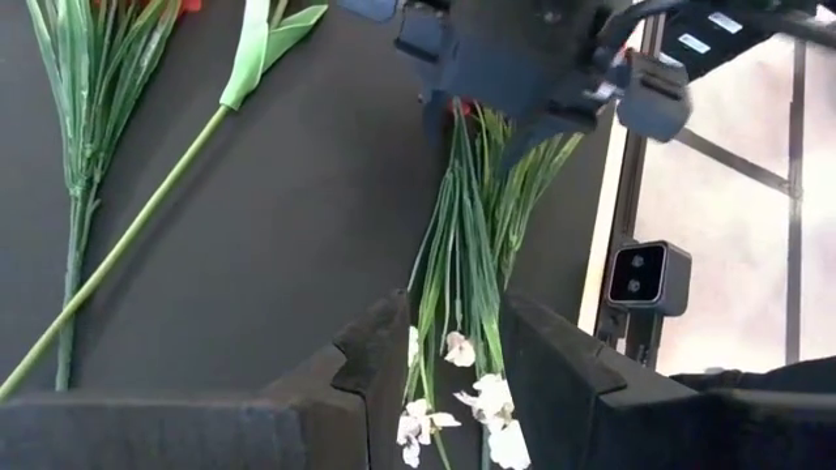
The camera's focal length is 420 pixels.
Input: How far left/right must the TCP travel to sit in line with the stem at <59, 324>? A rough figure will do. Reply in plain English.
Output: Just about 192 millimetres to the left.
Input: How far past the fingertips, in the pointing direction, is the stem at <59, 324>? A rough figure will do. Reply in plain English.
Output: Roughly 86 millimetres ahead of the tips.
